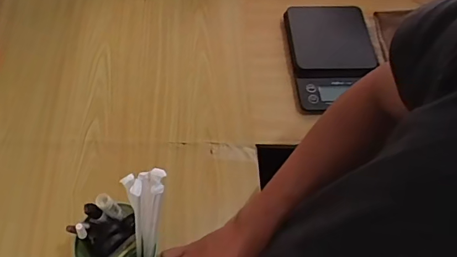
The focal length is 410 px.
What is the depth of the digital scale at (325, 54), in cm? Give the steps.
Edge pixels: (319, 6), (319, 114)
Real size ≈ 17.6 cm
Size in pixels = 114 - 6 = 108 px
Depth = focal length * real size / size in pixels = 410 * 17.6 / 108 = 66.8 cm
